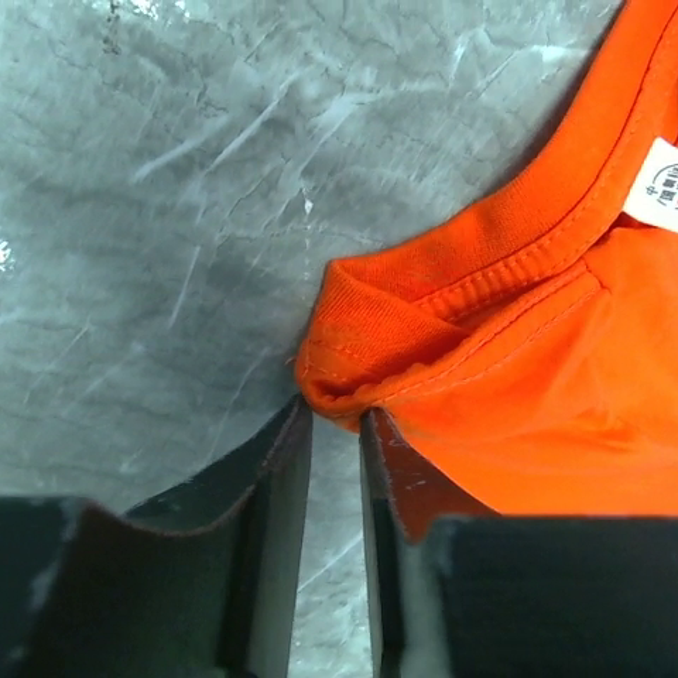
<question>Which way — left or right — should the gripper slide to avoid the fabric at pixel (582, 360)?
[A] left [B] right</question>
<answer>[A] left</answer>
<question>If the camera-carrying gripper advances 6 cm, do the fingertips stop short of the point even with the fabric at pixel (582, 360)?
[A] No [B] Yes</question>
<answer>[A] No</answer>
